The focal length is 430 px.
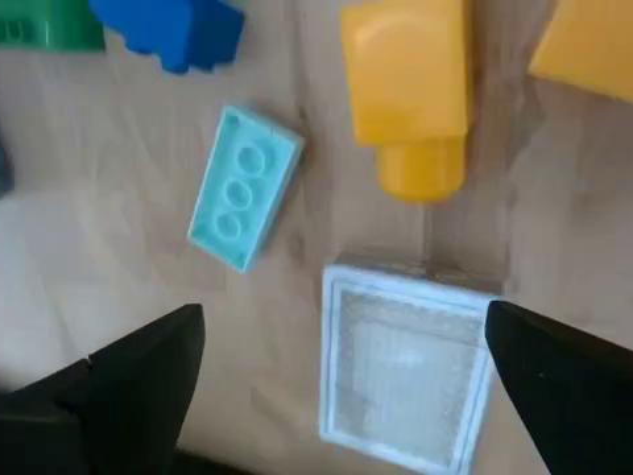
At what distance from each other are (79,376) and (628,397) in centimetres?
8.6

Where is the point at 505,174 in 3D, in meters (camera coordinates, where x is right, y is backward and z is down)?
(0.069, -0.158, -0.023)

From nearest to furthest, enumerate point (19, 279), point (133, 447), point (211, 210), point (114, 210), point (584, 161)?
1. point (133, 447)
2. point (584, 161)
3. point (211, 210)
4. point (114, 210)
5. point (19, 279)

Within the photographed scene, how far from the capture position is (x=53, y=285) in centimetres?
31.3

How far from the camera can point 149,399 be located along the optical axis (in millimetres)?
76

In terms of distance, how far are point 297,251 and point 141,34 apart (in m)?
0.112

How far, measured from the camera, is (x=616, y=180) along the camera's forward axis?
0.145 m

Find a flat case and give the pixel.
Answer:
(408, 363)

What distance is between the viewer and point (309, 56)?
6.53 inches

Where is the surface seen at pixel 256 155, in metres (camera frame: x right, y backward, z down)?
(-0.026, -0.182, -0.035)

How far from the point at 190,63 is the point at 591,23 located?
0.402 feet

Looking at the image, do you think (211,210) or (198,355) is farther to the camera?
(211,210)

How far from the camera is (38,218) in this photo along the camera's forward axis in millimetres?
283

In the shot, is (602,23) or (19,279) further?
(19,279)

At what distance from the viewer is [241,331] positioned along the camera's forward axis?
253mm

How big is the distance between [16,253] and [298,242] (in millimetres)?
243

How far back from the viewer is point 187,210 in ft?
0.743

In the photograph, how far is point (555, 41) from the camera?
115 mm
